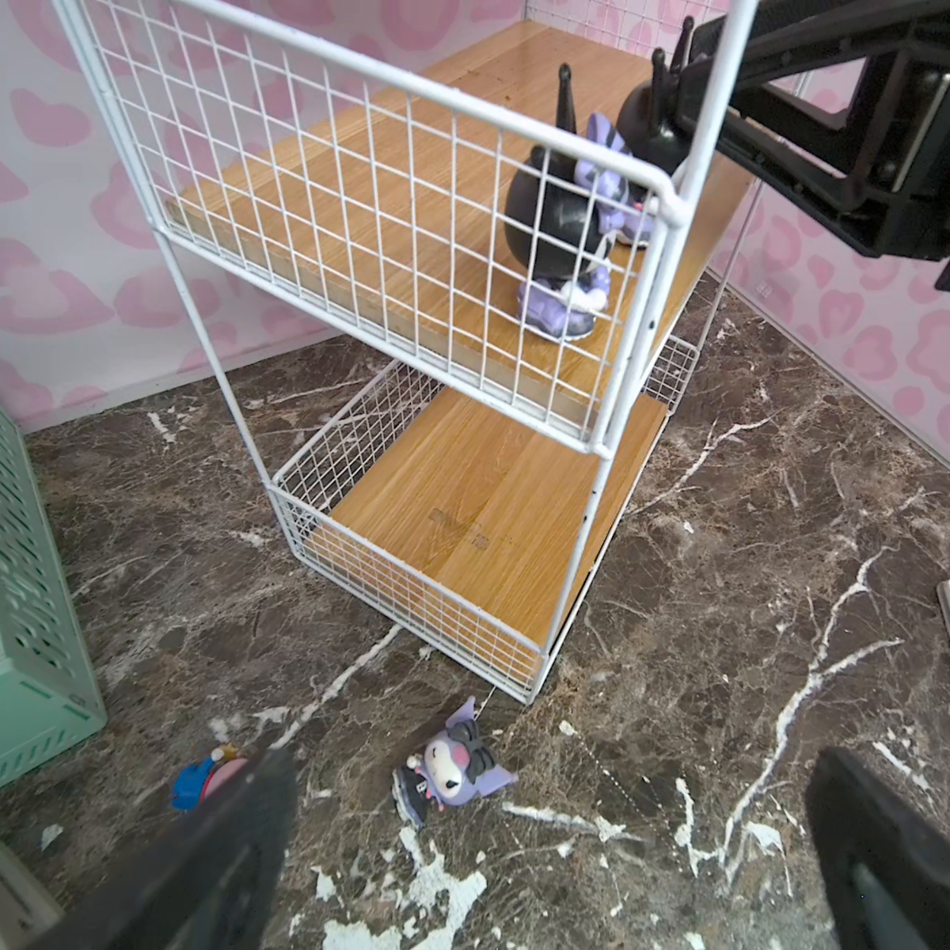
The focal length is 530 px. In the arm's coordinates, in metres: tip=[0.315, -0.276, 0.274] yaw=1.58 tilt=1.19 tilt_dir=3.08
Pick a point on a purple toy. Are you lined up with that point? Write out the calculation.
Purple toy: pixel (453, 769)
Going straight down, the gripper lands at: (464, 901)
Offset right in the picture ≈ -0.014 m
Offset up in the picture ≈ 0.053 m
Picture right, in the arm's axes = (cos(yaw), sin(yaw)) = (cos(1.58), sin(1.58)) = (-0.009, 1.000)
Picture up, in the arm's axes = (-sin(yaw), cos(yaw)) = (-1.000, -0.009)
Move = offset right · picture right + offset up · picture up = -0.014 · (-0.009, 1.000) + 0.053 · (-1.000, -0.009) = (-0.053, -0.014) m
New position = tip + move = (0.315, -0.276) + (-0.053, -0.014) = (0.262, -0.290) m
Length of the move = √((-0.053)² + (-0.014)²) = 0.055 m
Lined up (within 0.02 m)? 0.055 ≥ 0.02, so no
